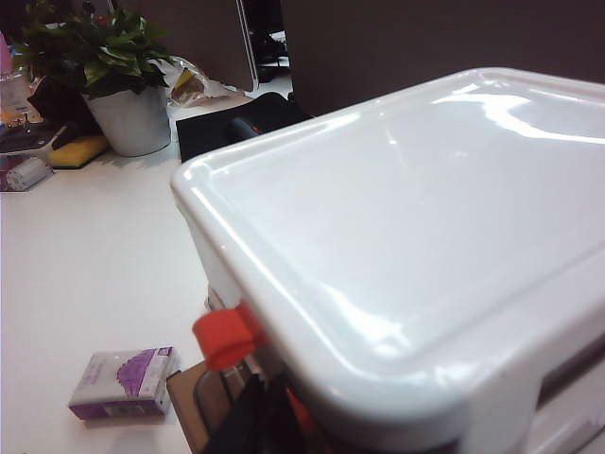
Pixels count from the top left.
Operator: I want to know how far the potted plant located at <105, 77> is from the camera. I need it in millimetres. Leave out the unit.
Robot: 746
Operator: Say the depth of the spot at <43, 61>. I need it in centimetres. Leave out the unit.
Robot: 76.1
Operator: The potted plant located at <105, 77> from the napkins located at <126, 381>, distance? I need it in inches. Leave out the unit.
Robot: 23.1
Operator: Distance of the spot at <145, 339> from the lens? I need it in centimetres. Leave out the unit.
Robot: 43.7
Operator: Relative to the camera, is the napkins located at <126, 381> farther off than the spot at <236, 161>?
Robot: yes
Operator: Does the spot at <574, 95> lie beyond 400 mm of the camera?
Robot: no
